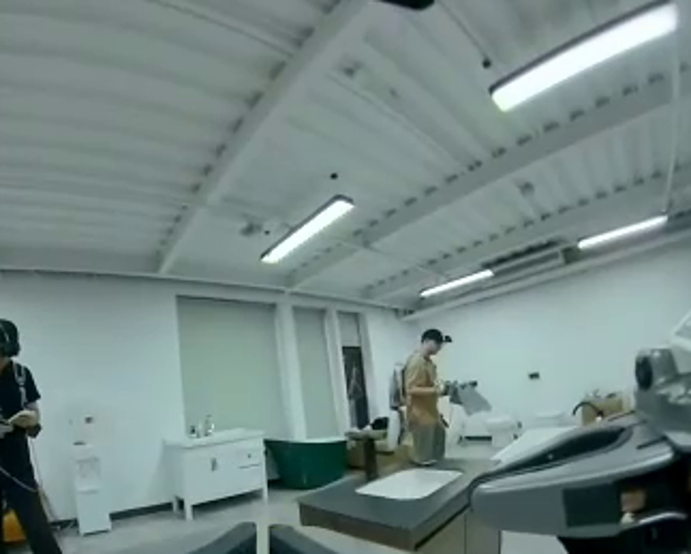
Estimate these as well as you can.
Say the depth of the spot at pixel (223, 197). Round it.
2.66 m.

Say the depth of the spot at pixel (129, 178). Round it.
2.10 m.

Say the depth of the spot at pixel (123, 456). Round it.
2.27 m.

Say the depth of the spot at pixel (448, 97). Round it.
2.15 m.

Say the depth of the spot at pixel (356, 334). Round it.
5.64 m.

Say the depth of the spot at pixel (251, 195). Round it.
2.73 m.

